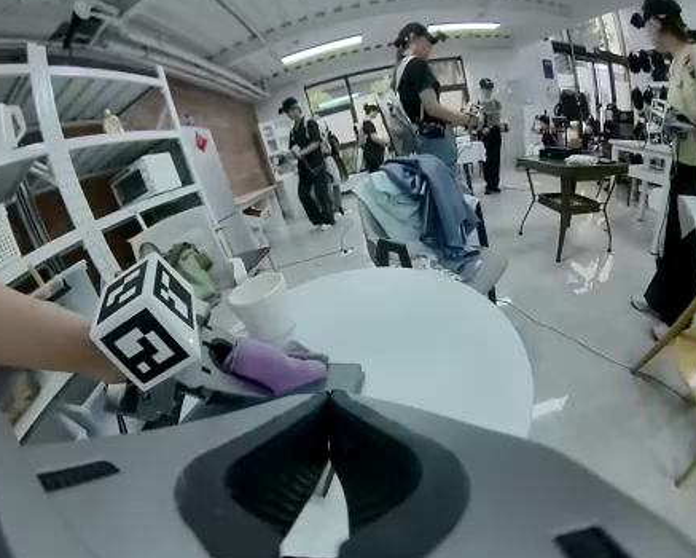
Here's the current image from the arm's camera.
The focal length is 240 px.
* **the spot at pixel (400, 67) camera distance:** 111.4 centimetres.
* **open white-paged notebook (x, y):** Not in this picture.
* **distance from the spot at pixel (273, 66) to the spot at pixel (322, 275):** 409.5 centimetres.
* **cloth pixel:** (271, 369)
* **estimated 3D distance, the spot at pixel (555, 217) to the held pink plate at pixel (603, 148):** Not in view.
